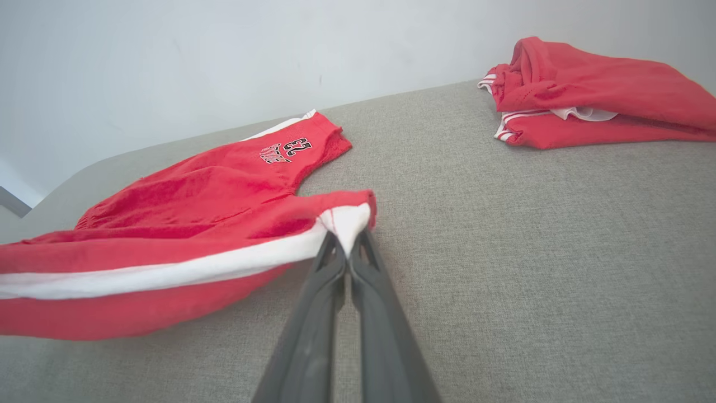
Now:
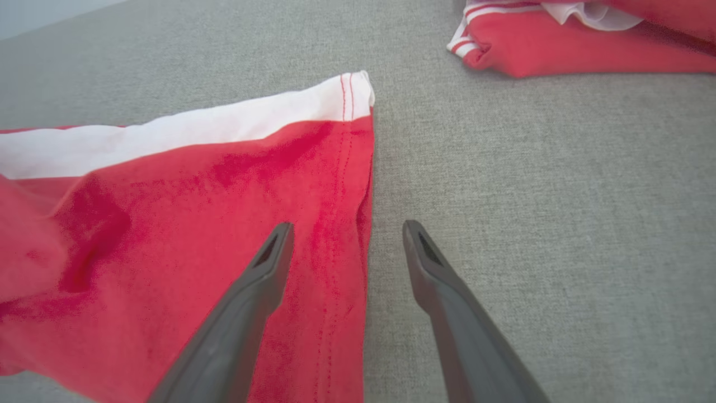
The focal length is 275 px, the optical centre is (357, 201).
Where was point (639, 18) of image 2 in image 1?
[614, 112]
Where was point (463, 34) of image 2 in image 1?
[503, 129]
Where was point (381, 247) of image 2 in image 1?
[471, 237]
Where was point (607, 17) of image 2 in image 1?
[594, 114]
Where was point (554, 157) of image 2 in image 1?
[575, 188]
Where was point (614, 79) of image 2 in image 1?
[607, 147]
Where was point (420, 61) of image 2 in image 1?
[478, 144]
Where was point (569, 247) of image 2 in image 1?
[596, 235]
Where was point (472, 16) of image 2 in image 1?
[508, 119]
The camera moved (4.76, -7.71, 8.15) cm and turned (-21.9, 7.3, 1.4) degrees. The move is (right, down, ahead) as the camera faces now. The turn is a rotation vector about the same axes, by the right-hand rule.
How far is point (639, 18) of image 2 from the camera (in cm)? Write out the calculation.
Same point in image 1: (614, 112)
Lens distortion: too large to triangulate
Estimated depth ≈ 14.3 cm
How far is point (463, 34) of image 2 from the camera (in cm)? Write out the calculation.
Same point in image 1: (503, 129)
Lens distortion: small
Without the rotation = (503, 129) rotated by (21.9, -7.3, -1.4) degrees = (481, 3)
Shift in y = 3 - 34 = -31 px
Pixels from centre = 3 - 201 = -198 px
Depth = (focal length * move down - pixels from centre * move ahead) / shift = (275 * (-7.71) - (-198) * 8.15) / (-31) = (-2120.25 - (-1613.7)) / (-31) = -506.55 / (-31) = 16.3 cm
